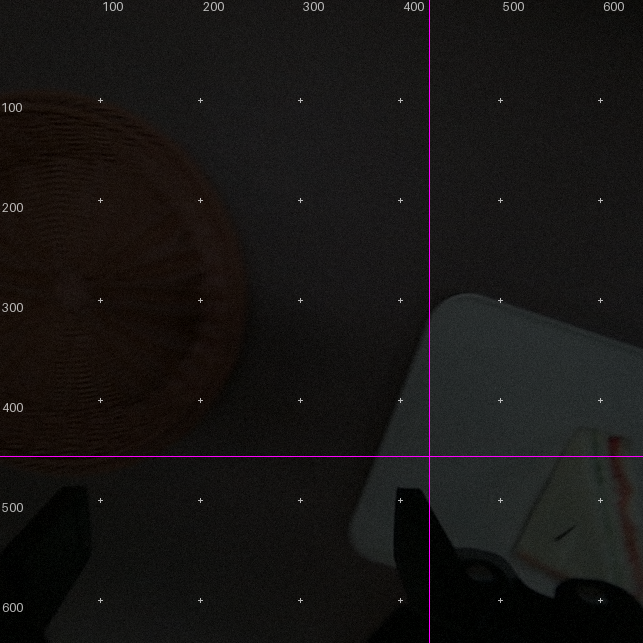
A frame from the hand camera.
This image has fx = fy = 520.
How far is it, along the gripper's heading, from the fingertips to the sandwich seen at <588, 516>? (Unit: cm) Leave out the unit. 24.1
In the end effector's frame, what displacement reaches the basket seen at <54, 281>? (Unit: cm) left: 17.7; up: 4.6; forward: 27.8
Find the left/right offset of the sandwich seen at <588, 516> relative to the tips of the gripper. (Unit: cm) right: 26.5
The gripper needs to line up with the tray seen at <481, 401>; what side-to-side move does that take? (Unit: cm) right: 19.1
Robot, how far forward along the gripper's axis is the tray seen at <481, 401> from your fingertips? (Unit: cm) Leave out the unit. 29.6
